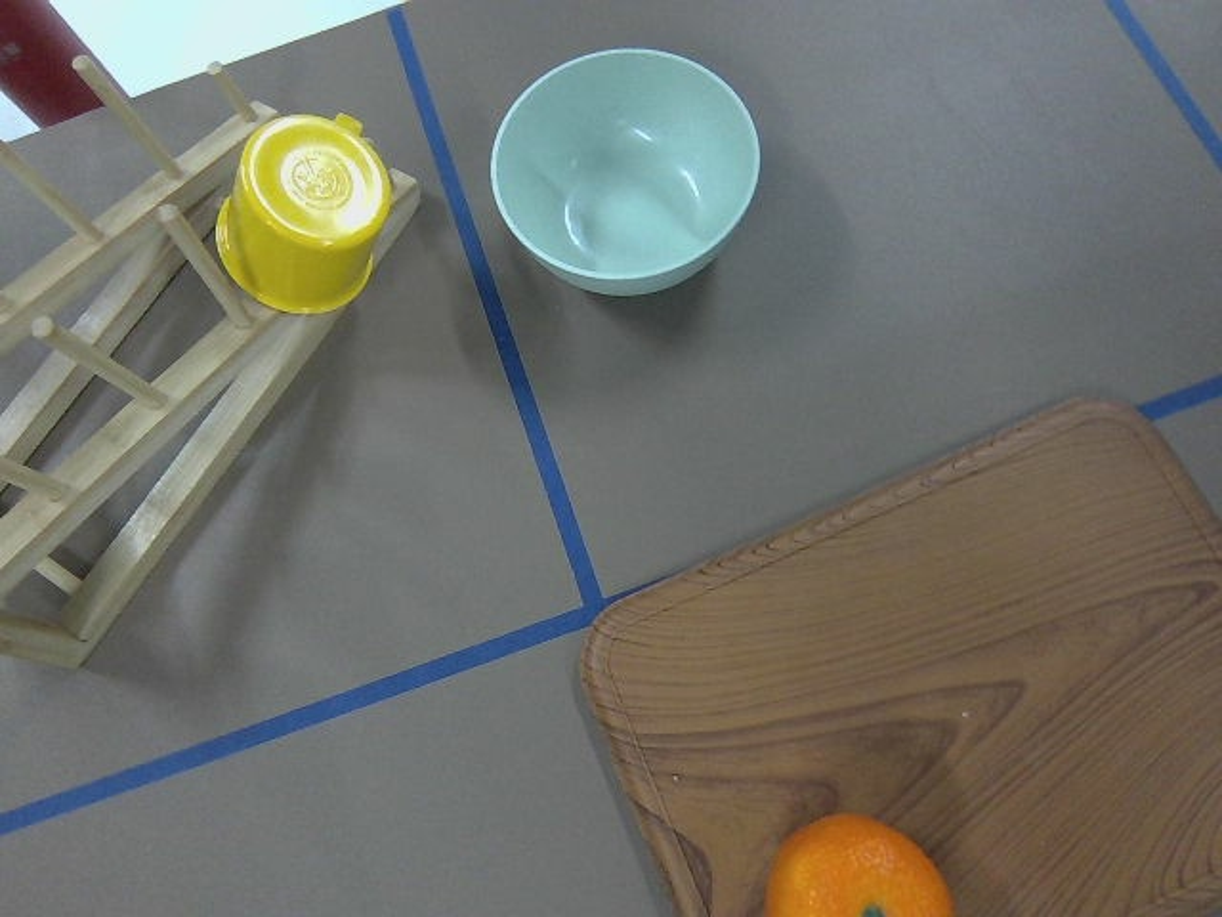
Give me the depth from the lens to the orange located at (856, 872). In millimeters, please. About 333 mm.
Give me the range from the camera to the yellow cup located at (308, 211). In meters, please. Looks like 0.386 m.
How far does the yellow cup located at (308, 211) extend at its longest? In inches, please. I'd put the yellow cup located at (308, 211) at 3.8 in.
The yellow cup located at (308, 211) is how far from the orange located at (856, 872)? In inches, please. Roughly 13.8 in.
